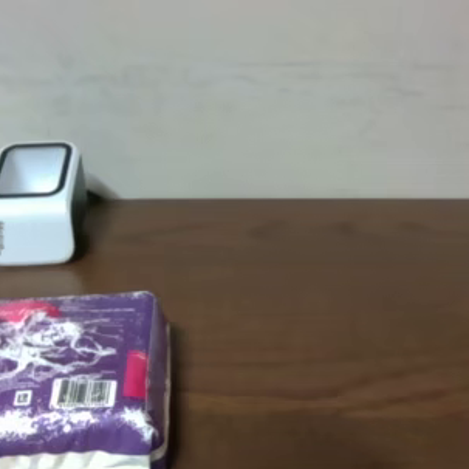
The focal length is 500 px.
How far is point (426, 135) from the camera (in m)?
0.563
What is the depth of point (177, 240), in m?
0.519
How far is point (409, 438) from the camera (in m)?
0.296
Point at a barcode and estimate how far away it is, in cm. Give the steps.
Location: (78, 393)
Opposite edges: (53, 393), (115, 393)
Apparent size = 115 − 53 = 62 px
True size ≈ 3.1 cm
Distance = focal length × true size ÷ apparent size = 500 × 3.1 ÷ 62 = 25.0 cm
